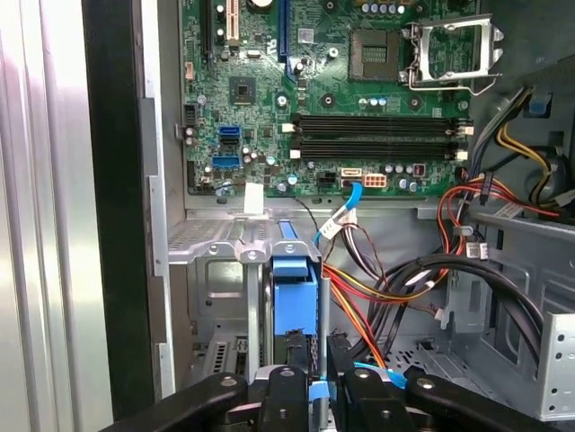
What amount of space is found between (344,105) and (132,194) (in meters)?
0.214

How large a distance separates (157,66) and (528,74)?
26.2 cm

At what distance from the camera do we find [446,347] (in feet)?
1.161

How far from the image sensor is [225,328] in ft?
1.122

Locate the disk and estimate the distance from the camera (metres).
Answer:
(295,292), 0.179 metres

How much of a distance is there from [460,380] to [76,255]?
36.0cm

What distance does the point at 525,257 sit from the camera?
0.821ft

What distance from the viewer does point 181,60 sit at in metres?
0.292

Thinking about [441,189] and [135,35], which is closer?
[135,35]

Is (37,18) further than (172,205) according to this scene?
Yes

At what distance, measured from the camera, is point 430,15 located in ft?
0.982

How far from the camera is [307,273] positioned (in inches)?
6.76

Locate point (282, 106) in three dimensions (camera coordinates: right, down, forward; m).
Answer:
(-0.004, -0.097, 0.303)

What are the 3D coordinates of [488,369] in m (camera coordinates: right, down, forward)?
(0.167, 0.124, 0.292)

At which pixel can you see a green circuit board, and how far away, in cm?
(359, 100), 30.7 cm

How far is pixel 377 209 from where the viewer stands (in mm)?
334

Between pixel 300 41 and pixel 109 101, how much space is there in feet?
0.664

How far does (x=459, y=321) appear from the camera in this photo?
297 millimetres

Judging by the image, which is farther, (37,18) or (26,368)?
(26,368)
